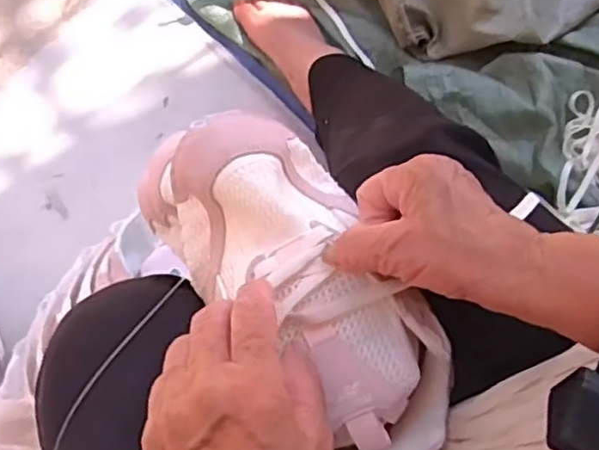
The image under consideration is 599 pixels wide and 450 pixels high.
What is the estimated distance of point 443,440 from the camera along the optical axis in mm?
389

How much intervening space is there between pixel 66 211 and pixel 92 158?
67mm

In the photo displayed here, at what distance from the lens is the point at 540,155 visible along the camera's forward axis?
71.6 cm

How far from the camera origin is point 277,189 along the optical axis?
14.30 inches

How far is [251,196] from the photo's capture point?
0.361 meters

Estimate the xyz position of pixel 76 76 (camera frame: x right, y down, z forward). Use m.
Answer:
(-0.274, -0.186, 0.823)

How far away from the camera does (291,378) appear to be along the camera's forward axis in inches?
12.61

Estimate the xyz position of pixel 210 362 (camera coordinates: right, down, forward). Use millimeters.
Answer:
(-37, 58, 302)

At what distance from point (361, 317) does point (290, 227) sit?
0.061 m

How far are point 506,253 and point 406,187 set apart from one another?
0.060 metres

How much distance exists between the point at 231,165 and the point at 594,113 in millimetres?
549

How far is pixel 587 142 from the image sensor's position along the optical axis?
73.8cm

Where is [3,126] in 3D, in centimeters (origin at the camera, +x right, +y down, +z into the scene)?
(-35.4, -12.3, 81.9)

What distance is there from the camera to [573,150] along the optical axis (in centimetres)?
73.8

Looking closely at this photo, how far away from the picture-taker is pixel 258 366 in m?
0.296

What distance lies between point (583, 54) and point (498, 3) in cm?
13.8

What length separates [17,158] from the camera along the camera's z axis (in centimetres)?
80.9
